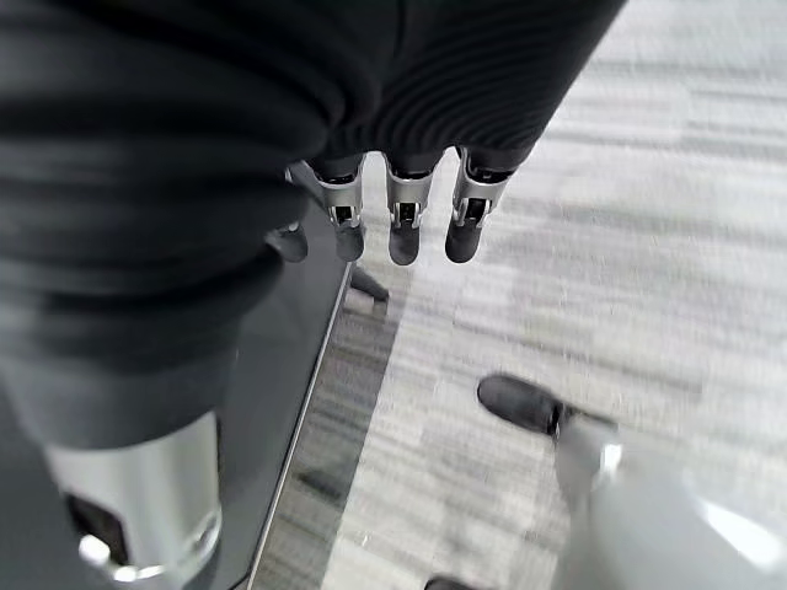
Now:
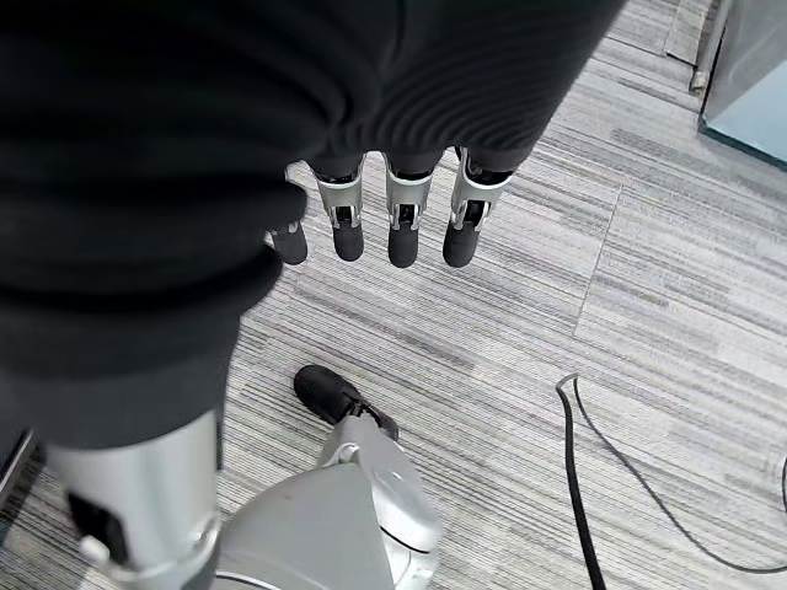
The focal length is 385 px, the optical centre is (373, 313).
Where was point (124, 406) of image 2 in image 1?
on the gripper
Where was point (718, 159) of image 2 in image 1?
out of view
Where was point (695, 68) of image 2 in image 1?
out of view
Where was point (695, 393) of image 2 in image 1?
out of view
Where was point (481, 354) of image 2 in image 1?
[711, 376]
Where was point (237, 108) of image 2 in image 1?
on the gripper
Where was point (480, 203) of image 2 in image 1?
on the gripper
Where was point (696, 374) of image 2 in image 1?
out of view
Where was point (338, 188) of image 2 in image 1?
on the gripper
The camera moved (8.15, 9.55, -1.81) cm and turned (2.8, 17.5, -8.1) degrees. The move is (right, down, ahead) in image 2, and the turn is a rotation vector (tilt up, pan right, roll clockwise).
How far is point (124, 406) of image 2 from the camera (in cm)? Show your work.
Match in image 1: it moves with the camera, so can't triangulate
Estimated depth: about 5.3 cm
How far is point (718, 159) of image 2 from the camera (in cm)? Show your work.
Match in image 1: out of view, so can't triangulate
Estimated depth: about 70.3 cm
